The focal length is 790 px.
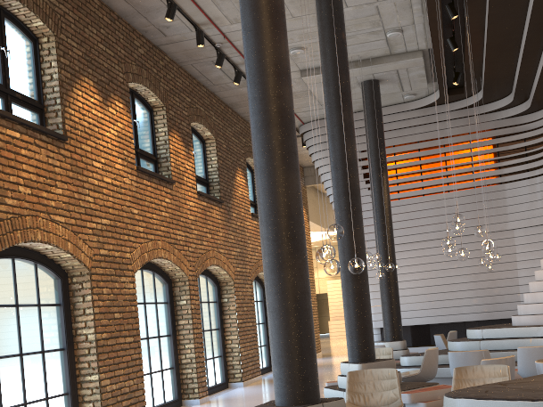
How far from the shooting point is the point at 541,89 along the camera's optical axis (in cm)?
1606

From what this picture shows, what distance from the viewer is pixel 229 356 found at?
53.3 feet

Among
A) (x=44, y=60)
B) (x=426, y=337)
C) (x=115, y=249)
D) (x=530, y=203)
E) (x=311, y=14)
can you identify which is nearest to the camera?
(x=44, y=60)

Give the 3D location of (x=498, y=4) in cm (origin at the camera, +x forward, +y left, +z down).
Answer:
(1227, -337, -293)

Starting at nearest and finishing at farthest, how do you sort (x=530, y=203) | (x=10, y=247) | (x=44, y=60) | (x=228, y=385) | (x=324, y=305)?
1. (x=10, y=247)
2. (x=44, y=60)
3. (x=228, y=385)
4. (x=530, y=203)
5. (x=324, y=305)

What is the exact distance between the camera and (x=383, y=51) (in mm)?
15114

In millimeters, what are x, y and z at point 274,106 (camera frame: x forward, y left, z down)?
(6524, -19, -776)

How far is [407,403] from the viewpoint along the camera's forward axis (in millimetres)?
9400

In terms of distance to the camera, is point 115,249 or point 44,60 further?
point 115,249

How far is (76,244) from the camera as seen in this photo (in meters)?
9.76

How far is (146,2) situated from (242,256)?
22.9ft

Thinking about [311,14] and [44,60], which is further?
[311,14]

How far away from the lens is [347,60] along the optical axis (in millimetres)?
11122

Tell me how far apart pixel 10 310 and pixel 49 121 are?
251 centimetres

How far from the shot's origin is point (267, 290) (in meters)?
6.41

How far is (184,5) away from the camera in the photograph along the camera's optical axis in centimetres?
1209

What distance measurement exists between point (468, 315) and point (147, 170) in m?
9.26

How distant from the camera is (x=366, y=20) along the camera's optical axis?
13486mm

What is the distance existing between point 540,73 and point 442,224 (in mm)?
4716

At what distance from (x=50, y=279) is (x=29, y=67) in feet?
8.58

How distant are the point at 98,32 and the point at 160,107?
253cm

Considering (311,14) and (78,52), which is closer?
(78,52)

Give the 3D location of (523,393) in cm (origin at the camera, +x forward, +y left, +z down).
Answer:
(420, -137, 103)
